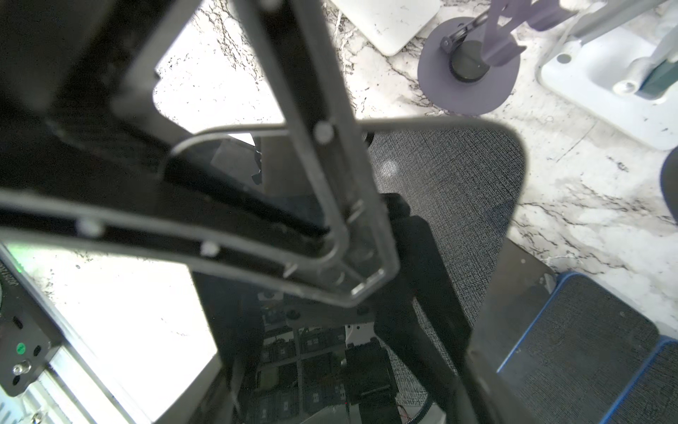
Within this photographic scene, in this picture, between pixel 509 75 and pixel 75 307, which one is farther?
pixel 75 307

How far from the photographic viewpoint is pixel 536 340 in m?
0.180

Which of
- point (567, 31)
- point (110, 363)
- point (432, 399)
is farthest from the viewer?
point (110, 363)

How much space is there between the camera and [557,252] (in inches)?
7.51

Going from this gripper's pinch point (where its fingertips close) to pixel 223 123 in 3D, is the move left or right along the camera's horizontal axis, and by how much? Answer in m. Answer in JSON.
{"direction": "left", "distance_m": 0.104}

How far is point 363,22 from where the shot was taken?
0.718 ft

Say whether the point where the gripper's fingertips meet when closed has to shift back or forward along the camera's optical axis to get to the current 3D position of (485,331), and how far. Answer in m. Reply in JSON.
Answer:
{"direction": "forward", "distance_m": 0.091}

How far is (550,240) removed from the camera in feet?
0.630

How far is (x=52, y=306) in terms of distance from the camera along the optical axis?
244 millimetres

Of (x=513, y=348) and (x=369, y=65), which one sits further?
(x=369, y=65)

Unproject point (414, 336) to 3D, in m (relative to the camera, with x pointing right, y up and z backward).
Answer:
(0.027, -0.040, -0.075)

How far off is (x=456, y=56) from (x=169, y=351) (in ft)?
1.193

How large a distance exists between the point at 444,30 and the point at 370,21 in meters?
0.067

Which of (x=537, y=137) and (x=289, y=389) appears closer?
(x=289, y=389)

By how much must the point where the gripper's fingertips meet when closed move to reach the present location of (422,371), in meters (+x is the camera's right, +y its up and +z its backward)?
(0.028, 0.005, 0.026)

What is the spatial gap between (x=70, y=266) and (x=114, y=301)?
0.062 meters

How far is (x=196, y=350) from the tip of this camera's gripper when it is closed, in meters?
0.194

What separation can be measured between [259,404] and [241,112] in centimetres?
22.8

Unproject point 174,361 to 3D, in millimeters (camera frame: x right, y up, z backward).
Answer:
(-147, -140, -223)

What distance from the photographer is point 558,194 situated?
19.3 cm

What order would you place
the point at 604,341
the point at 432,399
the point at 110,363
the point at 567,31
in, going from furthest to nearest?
the point at 110,363 > the point at 567,31 > the point at 604,341 > the point at 432,399

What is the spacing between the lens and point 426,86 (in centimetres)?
21.2

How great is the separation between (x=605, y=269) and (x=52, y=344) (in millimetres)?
502

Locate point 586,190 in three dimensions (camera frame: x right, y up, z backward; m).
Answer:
(0.207, 0.010, -0.191)

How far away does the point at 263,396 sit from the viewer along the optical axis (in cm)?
6.5

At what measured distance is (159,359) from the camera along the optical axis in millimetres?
225

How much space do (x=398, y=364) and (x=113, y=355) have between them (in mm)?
294
